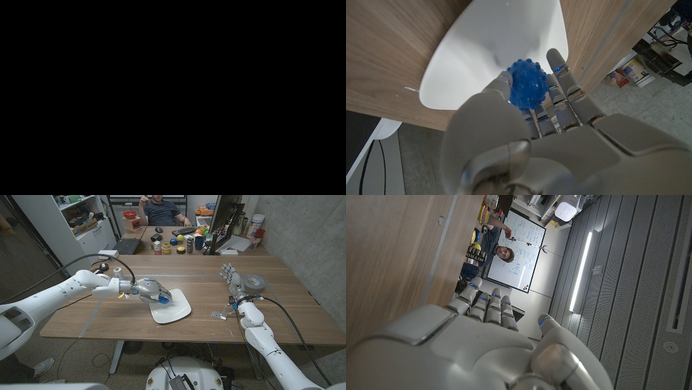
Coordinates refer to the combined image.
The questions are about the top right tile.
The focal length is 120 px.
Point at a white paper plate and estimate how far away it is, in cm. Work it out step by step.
Position in the image: (491, 48)
Edge pixels: (426, 69), (562, 17)
Apparent size = √((562 − 426)² + (69 − 17)²) = 146 px
Physical size ≈ 17.7 cm
Distance = focal length × physical size / apparent size = 120 × 17.7 / 146 = 14.5 cm
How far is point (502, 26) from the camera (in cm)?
13.7
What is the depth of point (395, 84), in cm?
14.2
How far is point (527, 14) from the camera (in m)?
0.139
